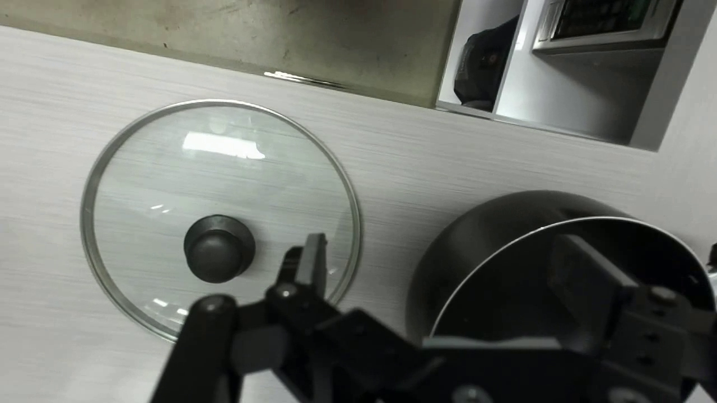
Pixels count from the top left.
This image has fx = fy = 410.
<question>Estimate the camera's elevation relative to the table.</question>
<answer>36.5 cm.</answer>
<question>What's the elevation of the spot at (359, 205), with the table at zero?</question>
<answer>0.0 cm.</answer>
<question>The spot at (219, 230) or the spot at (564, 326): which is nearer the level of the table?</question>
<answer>The spot at (564, 326).</answer>
